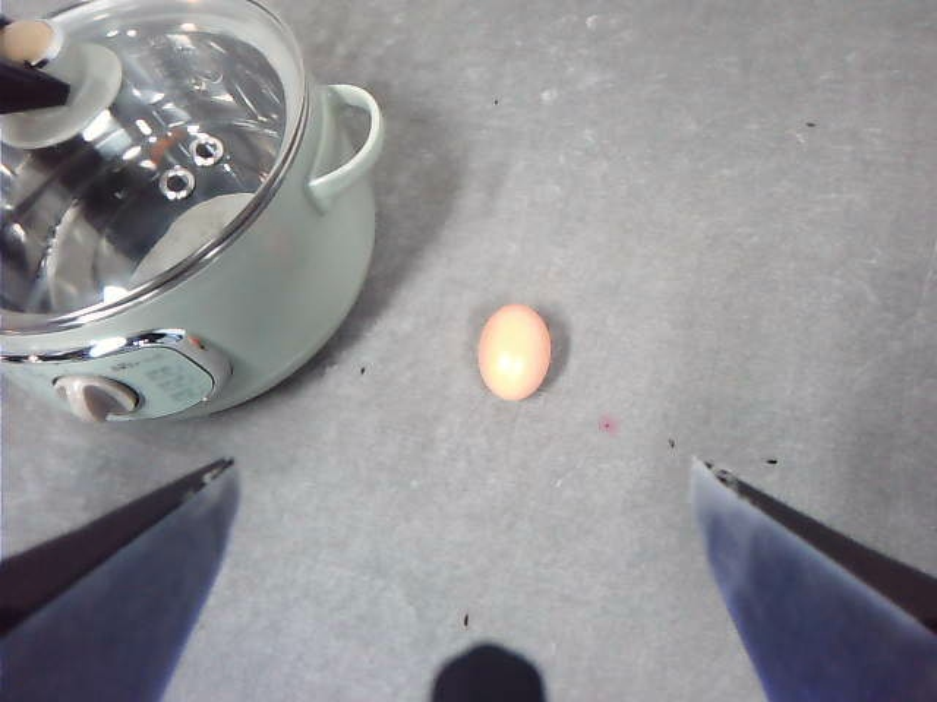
How much lateral travel brings the tool tip in line with the lid? Use centimeters.
Answer: left by 23.9 centimetres
How much up-down offset separates the lid from the TCP's approach line in the tool frame? Use centimeters.
Answer: up by 1.5 centimetres
Relative to the gripper, is the egg at (516, 335) on the left? Reply YES or NO.
Answer: NO
Checking alignment with the pot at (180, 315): does the arm go left or right?
Answer: left
